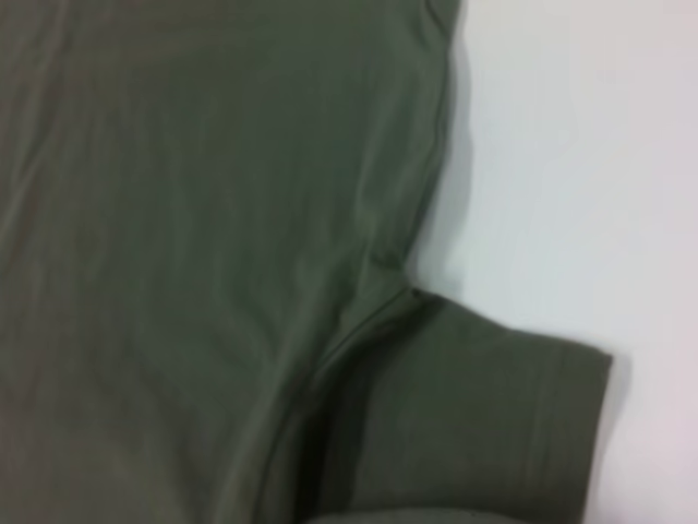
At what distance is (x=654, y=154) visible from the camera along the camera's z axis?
0.244 m

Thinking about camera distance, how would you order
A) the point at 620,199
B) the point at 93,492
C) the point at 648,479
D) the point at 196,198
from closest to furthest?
the point at 648,479 < the point at 620,199 < the point at 93,492 < the point at 196,198

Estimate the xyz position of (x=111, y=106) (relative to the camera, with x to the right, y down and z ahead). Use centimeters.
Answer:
(-14.1, -9.1, 38.5)

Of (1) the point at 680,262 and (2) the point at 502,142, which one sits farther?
(2) the point at 502,142

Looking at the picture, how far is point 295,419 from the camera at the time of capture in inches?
10.00

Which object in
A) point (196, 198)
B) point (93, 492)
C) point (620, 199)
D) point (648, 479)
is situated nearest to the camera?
point (648, 479)

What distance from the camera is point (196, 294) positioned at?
303mm

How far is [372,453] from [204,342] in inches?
3.67

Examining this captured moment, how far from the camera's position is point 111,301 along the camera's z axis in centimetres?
32.2

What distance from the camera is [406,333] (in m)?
0.254

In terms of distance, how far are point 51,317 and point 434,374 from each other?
0.664 ft

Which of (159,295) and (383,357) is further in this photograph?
(159,295)

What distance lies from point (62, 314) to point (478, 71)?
0.759ft

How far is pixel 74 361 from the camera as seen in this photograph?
0.315 m

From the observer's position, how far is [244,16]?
0.371 meters

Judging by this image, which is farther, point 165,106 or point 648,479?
point 165,106

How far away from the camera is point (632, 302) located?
227 mm

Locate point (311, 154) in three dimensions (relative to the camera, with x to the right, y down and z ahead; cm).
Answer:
(-2.1, -5.1, 31.0)

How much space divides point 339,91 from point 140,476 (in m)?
0.194

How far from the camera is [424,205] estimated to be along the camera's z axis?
27.5 cm

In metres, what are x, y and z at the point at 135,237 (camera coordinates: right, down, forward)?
(-0.110, -0.013, 0.334)

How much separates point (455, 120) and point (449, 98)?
0.040 ft

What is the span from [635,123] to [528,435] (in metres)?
0.124
